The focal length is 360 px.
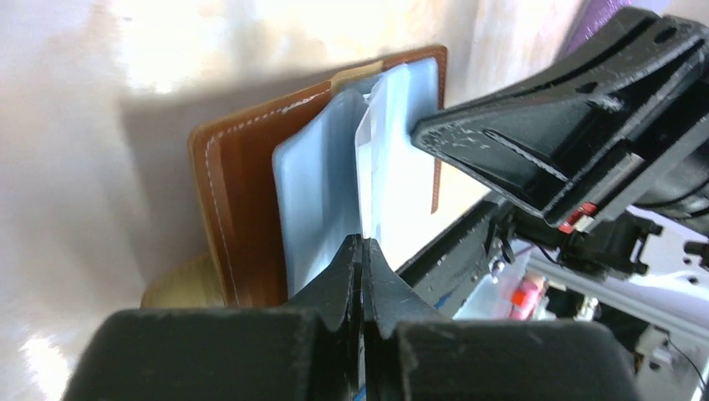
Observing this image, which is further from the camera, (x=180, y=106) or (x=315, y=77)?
(x=315, y=77)

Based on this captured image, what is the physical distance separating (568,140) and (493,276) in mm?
394

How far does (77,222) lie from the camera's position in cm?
8.8

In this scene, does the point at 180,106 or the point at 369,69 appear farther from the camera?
the point at 369,69

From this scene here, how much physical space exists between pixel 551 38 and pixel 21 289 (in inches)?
17.42

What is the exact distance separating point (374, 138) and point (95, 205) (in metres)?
0.11

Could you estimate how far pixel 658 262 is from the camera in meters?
0.38

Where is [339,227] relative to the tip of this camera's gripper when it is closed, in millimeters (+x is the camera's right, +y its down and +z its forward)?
(-9, -8, 7)

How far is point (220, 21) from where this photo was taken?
0.10 meters

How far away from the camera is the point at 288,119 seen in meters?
0.12

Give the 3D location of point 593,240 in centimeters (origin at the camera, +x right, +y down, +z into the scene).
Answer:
(26.8, 4.6, 41.3)

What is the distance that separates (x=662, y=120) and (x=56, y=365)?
0.24 metres

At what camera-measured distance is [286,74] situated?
122mm

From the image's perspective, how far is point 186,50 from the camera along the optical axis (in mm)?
94

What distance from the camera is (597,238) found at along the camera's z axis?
41.1cm

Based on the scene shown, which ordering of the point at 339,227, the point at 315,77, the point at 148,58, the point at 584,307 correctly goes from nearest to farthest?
1. the point at 148,58
2. the point at 315,77
3. the point at 339,227
4. the point at 584,307

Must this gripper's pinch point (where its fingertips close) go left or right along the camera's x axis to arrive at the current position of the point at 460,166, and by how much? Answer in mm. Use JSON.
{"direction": "right", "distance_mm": 52}

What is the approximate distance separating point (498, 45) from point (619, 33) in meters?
0.10

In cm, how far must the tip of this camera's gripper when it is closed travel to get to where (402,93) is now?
7.8

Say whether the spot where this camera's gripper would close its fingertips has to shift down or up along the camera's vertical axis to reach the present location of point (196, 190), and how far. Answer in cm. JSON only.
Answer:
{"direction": "up", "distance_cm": 2.2}

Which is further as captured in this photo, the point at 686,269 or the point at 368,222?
the point at 686,269

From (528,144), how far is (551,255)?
374 millimetres

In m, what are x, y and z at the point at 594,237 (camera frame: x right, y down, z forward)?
(0.269, 0.043, 0.413)

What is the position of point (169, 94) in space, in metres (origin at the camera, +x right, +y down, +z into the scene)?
(-0.050, -0.028, 0.095)

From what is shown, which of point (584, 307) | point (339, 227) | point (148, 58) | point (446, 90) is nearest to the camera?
point (148, 58)

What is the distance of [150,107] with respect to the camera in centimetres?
9.2

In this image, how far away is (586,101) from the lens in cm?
16.0
